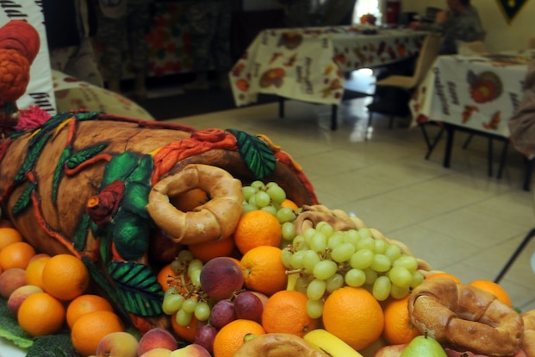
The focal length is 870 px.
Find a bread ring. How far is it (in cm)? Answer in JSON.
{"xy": [465, 317], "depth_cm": 110.3}
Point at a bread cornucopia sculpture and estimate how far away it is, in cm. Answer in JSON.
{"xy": [113, 178], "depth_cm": 134.5}
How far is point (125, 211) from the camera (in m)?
1.281
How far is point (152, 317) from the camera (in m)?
1.283
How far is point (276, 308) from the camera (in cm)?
117.1
